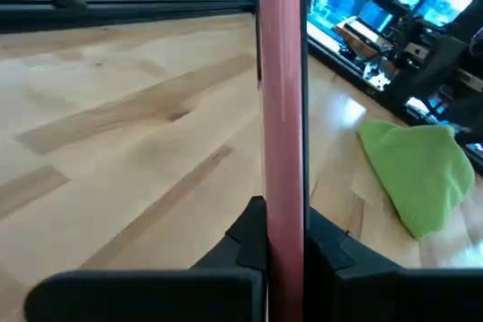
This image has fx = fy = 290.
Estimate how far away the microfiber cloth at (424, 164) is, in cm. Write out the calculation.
Real size ≈ 10.3 cm
Endpoints: (383, 185), (459, 147)
Apparent size = √((459 - 383)² + (185 - 147)²) = 85 px
Distance = focal length × real size / apparent size = 290 × 10.3 / 85 = 35.1 cm
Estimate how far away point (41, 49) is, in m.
0.243
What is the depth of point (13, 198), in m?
0.153
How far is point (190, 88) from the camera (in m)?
0.306
